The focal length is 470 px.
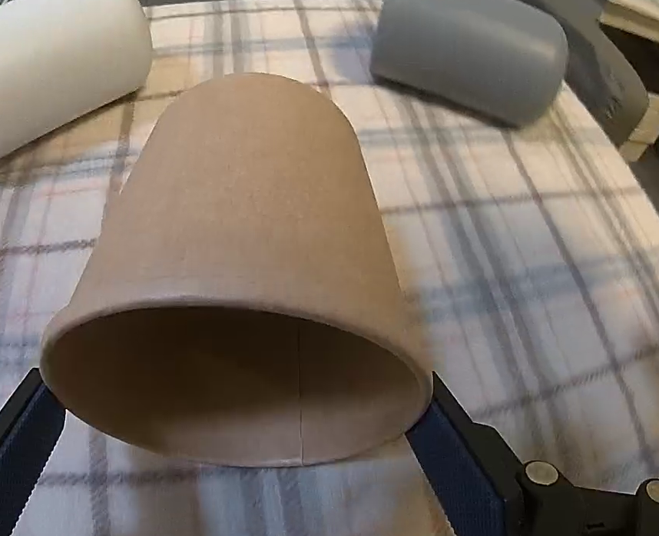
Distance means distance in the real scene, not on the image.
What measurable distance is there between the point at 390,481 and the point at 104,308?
11.0 centimetres

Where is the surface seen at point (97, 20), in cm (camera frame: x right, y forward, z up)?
(-9.7, 16.7, 10.9)

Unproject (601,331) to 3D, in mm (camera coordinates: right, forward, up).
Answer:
(124, 187, -29)

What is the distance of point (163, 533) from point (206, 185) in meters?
0.103

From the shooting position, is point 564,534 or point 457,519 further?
point 457,519

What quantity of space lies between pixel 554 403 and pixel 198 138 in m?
0.158

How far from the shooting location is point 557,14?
0.572 m

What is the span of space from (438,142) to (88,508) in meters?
0.223

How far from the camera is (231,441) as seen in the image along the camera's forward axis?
13.1 centimetres

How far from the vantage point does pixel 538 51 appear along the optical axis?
0.688 feet

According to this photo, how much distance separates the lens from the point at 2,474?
0.066m

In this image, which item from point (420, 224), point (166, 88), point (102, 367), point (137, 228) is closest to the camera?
point (137, 228)

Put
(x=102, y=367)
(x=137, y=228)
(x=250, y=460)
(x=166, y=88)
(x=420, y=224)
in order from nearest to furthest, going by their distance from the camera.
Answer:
(x=137, y=228), (x=102, y=367), (x=250, y=460), (x=420, y=224), (x=166, y=88)

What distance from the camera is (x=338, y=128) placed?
0.131 m

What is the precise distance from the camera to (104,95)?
0.193 metres

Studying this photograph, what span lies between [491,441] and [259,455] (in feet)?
0.233

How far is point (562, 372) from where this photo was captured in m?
0.173

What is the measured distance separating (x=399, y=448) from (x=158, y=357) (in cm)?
8.2

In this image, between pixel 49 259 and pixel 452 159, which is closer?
pixel 49 259

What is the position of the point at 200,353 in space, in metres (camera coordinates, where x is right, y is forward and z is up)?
(-0.039, 0.139, -0.026)

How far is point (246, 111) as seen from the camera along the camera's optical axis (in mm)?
117

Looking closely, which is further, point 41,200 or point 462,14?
point 462,14

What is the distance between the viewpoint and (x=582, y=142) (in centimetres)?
26.5
